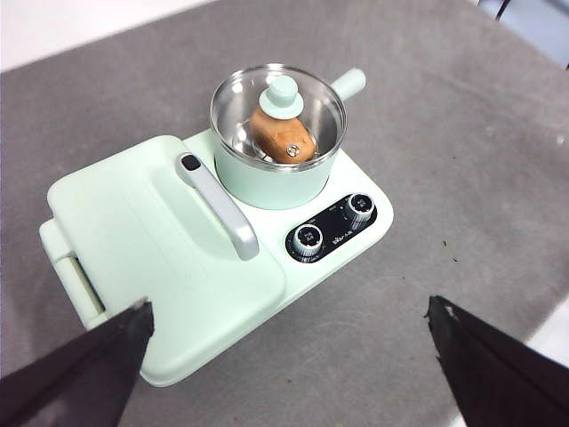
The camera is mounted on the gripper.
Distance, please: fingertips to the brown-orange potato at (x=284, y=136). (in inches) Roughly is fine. 14 inches.
